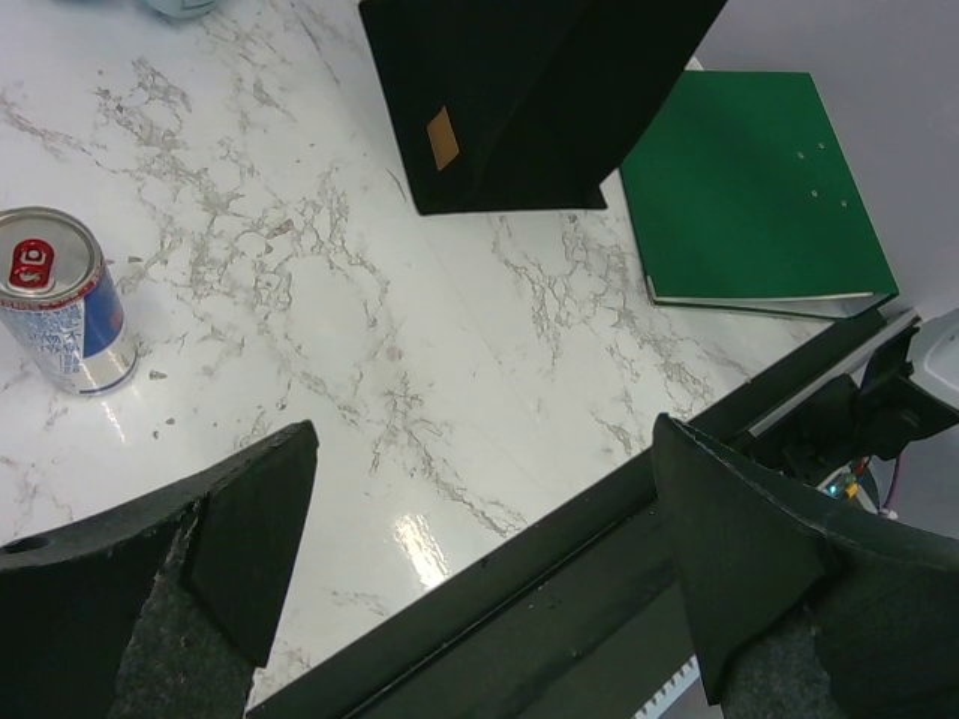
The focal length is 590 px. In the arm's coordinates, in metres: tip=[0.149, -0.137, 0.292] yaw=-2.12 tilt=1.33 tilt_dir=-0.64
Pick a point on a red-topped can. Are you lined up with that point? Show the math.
Red-topped can: pixel (62, 307)
Going straight down, the gripper lands at: (328, 557)
Offset right in the image ≈ -0.151 m
Offset up in the image ≈ 0.092 m
Image right, in the arm's axes = (cos(yaw), sin(yaw)) = (cos(-2.12), sin(-2.12)) = (-0.522, -0.853)
Image up, in the arm's axes = (-sin(yaw), cos(yaw)) = (0.853, -0.522)
Move = offset right × image right + offset up × image up = -0.151 × (-0.522, -0.853) + 0.092 × (0.853, -0.522) = (0.157, 0.081) m
Goal = tip + move = (0.149, -0.137) + (0.157, 0.081) = (0.306, -0.056) m
Distance to move = √(0.157² + 0.081²) = 0.177 m
Lined up (within 0.02 m)? 0.177 ≥ 0.02, so no
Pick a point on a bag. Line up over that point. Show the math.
Bag: pixel (520, 101)
Going straight down, the gripper lands at: (328, 557)
Offset right in the image ≈ 0.077 m
Offset up in the image ≈ 0.290 m
Image right, in the arm's axes = (cos(yaw), sin(yaw)) = (cos(-2.12), sin(-2.12)) = (-0.522, -0.853)
Image up, in the arm's axes = (-sin(yaw), cos(yaw)) = (0.853, -0.522)
Move = offset right × image right + offset up × image up = 0.077 × (-0.522, -0.853) + 0.290 × (0.853, -0.522) = (0.207, -0.217) m
Goal = tip + move = (0.149, -0.137) + (0.207, -0.217) = (0.356, -0.354) m
Distance to move = √(0.207² + (-0.217)²) = 0.300 m
Lined up before moving (within 0.02 m)? 0.300 ≥ 0.02, so no
